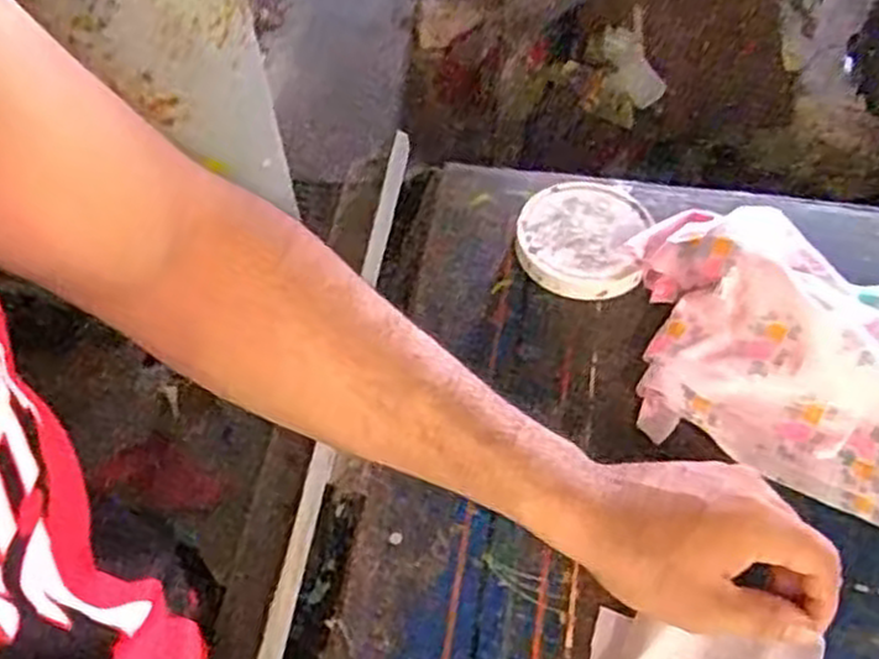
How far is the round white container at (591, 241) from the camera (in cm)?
58.7
